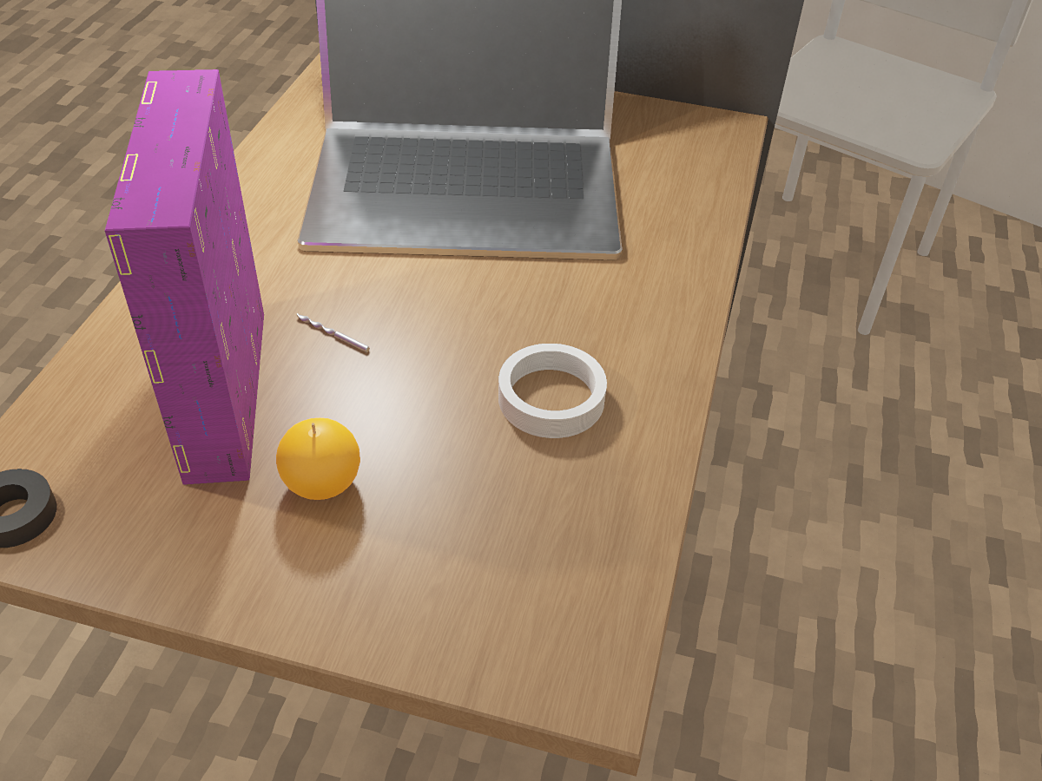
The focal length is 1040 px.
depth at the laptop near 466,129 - 122.4 centimeters
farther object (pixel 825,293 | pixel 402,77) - Pixel 825,293
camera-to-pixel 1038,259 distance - 263.5 centimeters
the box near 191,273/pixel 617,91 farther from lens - Pixel 617,91
